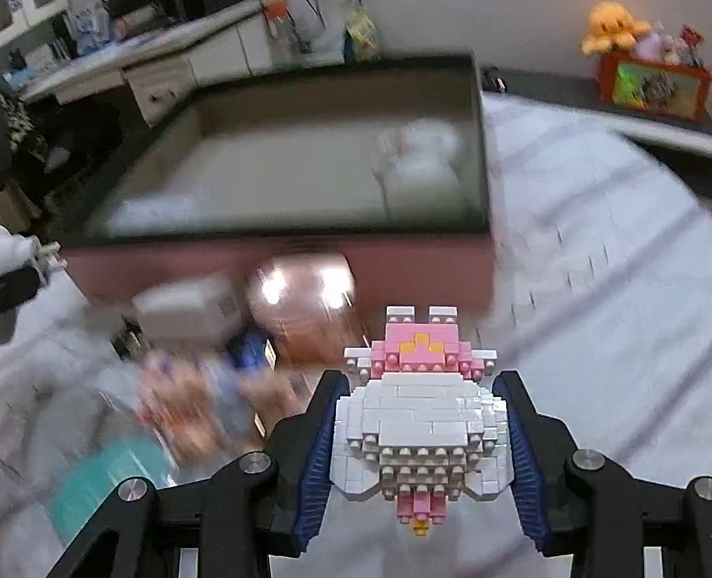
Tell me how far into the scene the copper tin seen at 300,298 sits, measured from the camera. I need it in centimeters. Approx. 16.9 cm.
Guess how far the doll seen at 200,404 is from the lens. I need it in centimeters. Approx. 14.7 cm.
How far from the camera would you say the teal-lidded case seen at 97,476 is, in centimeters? Approx. 14.2 cm.
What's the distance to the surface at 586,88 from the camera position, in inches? Approx. 39.5 in.
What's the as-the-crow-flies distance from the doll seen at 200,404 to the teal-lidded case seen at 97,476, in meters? Approx. 0.064 m.
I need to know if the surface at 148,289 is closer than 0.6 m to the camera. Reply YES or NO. YES.
